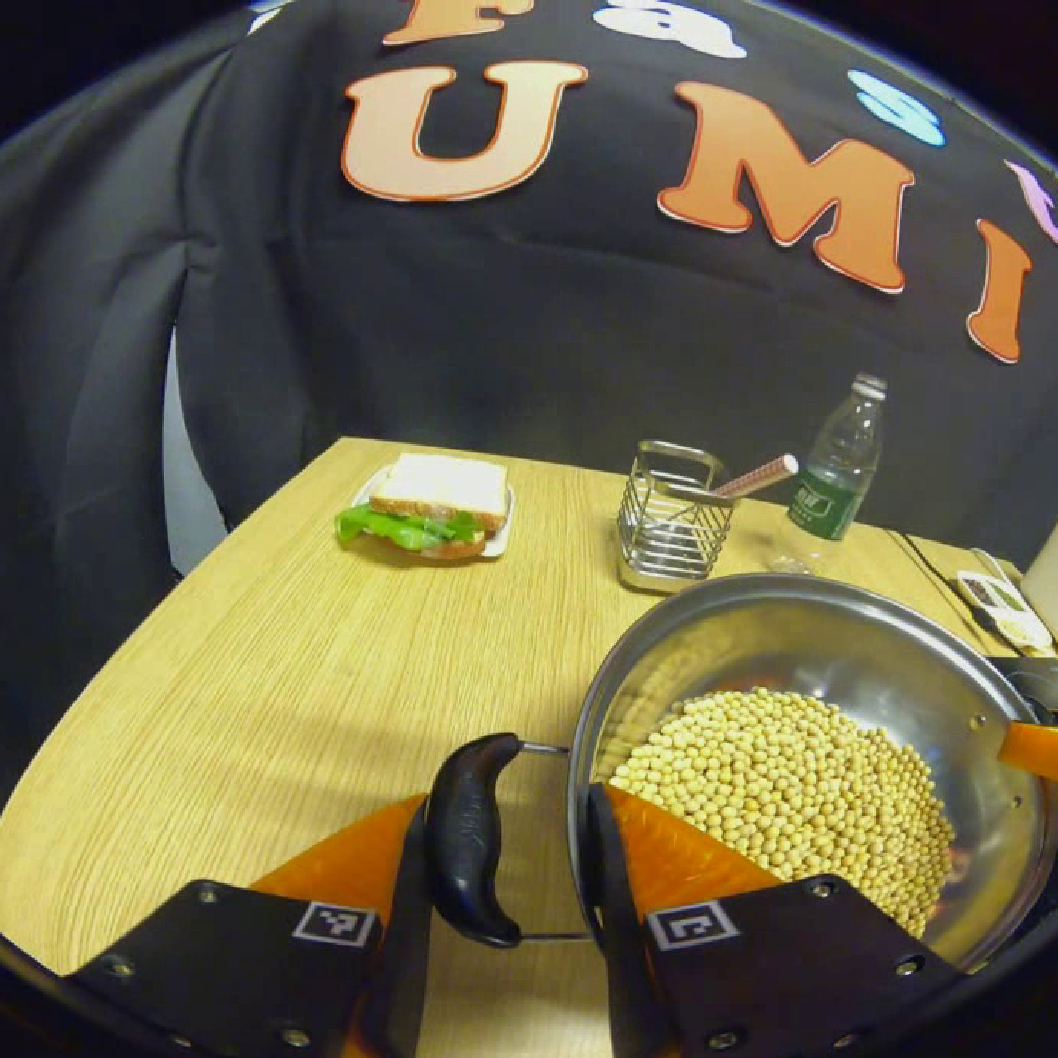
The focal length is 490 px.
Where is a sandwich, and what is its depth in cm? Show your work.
Location: (437, 507)
Edge pixels: (369, 499), (507, 515)
Size in the image = sqrt((507 - 369)^2 + (515 - 499)^2) = 139 px
Physical size: about 10.4 cm
Distance from the camera = focal length * physical size / size in the image = 490 * 10.4 / 139 = 36.7 cm
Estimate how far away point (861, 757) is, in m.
0.188
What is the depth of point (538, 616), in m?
0.335
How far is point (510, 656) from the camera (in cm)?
29.8
